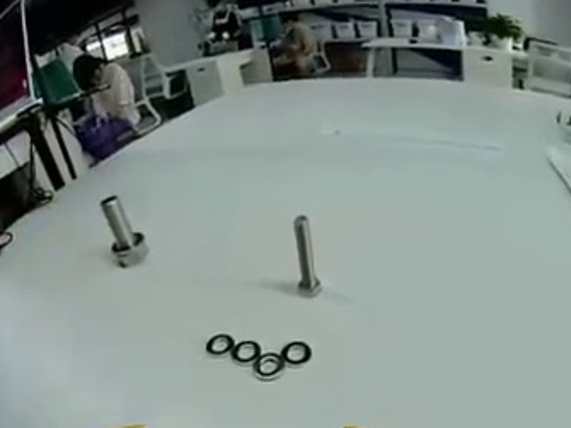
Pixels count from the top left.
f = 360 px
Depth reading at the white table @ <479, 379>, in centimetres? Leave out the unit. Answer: 17.5
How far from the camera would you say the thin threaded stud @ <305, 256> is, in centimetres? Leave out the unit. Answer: 24.7
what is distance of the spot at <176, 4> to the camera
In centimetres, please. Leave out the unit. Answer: 498.2
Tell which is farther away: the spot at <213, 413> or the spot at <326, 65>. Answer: spot at <326, 65>
